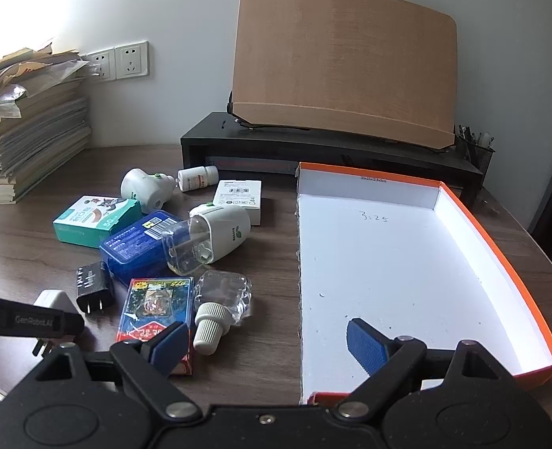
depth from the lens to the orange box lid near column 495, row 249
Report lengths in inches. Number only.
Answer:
10.6
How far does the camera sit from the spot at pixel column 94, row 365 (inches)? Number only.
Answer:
2.7
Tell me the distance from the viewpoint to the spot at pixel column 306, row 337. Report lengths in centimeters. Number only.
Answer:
22.5
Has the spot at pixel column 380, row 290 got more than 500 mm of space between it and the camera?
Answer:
No
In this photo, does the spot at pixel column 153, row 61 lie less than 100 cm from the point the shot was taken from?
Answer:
Yes
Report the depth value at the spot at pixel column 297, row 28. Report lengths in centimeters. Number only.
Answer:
41.1
